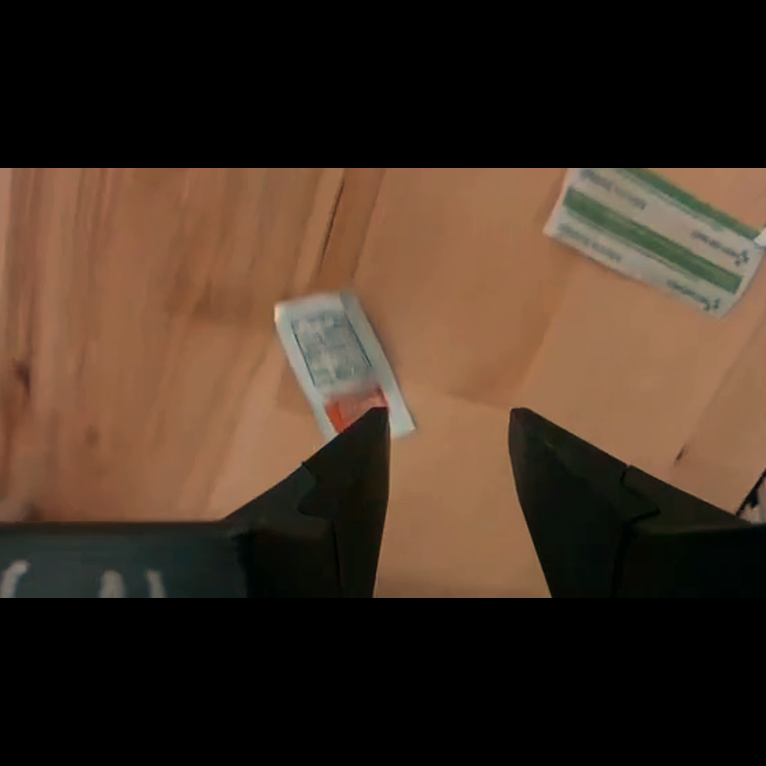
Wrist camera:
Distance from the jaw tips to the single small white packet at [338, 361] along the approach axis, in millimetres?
52 mm
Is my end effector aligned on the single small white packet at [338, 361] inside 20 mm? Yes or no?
no
